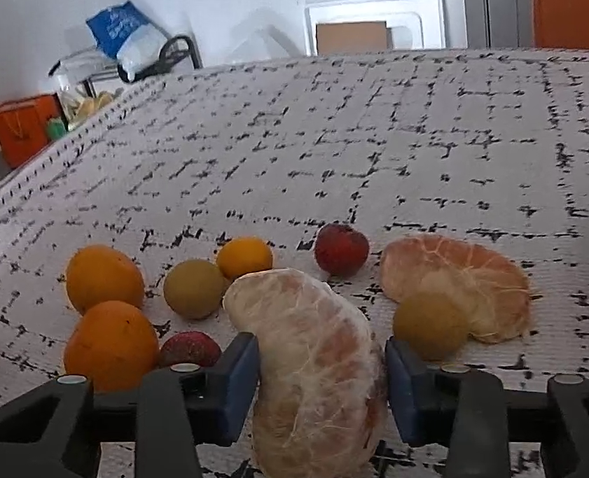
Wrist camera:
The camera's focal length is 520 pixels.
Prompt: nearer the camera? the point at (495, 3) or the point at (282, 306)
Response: the point at (282, 306)

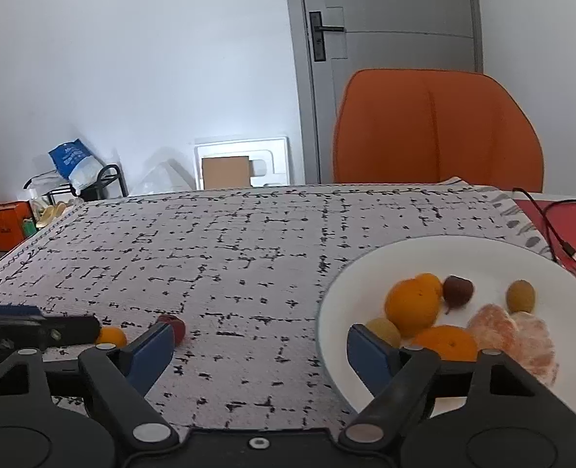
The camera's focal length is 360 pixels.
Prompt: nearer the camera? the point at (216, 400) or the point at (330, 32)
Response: the point at (216, 400)

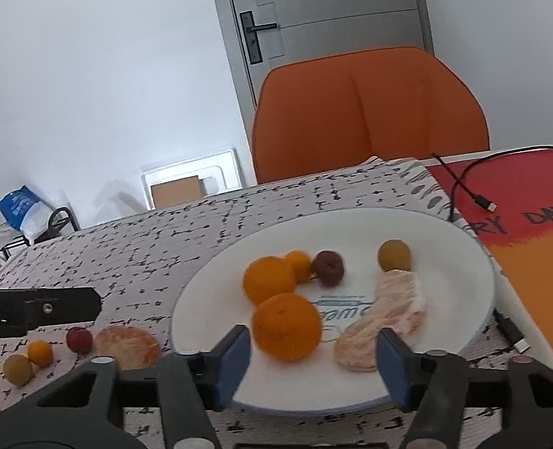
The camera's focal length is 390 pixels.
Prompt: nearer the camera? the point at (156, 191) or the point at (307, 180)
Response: the point at (307, 180)

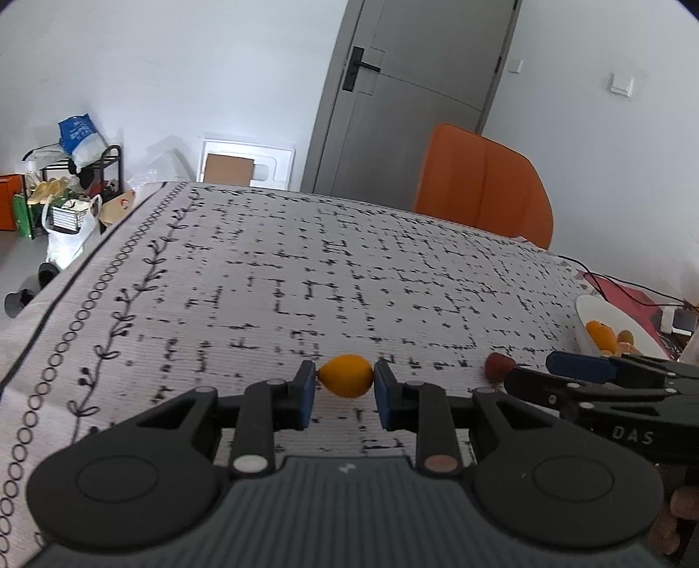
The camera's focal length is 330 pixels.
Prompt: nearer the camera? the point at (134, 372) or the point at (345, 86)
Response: the point at (134, 372)

